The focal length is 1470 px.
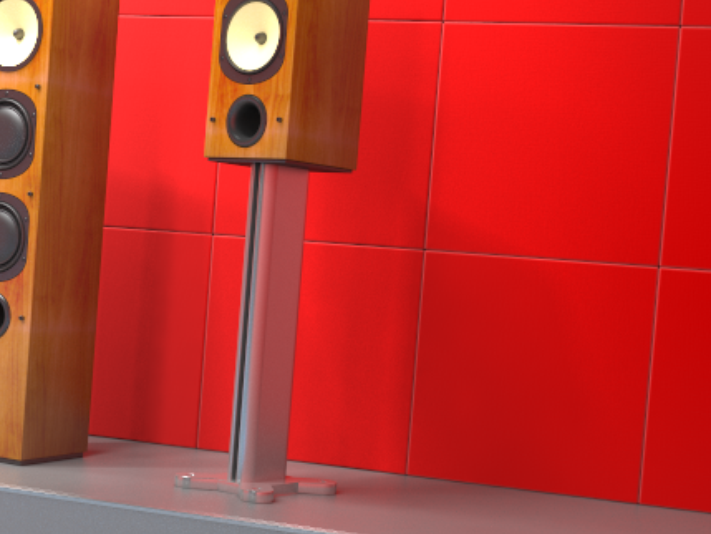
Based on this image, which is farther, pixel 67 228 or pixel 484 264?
pixel 484 264

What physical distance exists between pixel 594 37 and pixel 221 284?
989mm

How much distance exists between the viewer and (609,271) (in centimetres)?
315

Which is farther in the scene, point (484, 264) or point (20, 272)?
point (484, 264)

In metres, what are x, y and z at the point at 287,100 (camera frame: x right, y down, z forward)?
(-0.13, -0.31, 2.74)

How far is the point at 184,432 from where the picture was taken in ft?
11.2

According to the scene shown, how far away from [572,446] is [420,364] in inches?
14.7

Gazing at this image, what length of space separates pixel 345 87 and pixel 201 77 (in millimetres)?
637

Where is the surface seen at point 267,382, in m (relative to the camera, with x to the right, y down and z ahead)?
(-0.17, 0.22, 2.85)

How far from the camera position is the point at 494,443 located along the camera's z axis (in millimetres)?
3209

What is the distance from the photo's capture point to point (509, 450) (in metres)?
3.20

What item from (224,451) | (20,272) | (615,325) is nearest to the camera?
(20,272)

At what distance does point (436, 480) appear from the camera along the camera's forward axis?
3.23 m

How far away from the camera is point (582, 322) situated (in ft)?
10.4

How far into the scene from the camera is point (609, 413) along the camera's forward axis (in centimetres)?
315

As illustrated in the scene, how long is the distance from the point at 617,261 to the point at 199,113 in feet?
3.30

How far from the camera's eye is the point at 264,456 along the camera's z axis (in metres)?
2.85

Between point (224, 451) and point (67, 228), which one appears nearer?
point (67, 228)

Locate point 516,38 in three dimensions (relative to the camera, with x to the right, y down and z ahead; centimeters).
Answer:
(34, -49, 321)

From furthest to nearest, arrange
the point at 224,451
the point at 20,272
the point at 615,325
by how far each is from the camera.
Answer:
1. the point at 224,451
2. the point at 615,325
3. the point at 20,272

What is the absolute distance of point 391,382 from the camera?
10.7ft

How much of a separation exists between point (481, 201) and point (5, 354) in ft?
3.51

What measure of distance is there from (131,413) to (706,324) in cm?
132
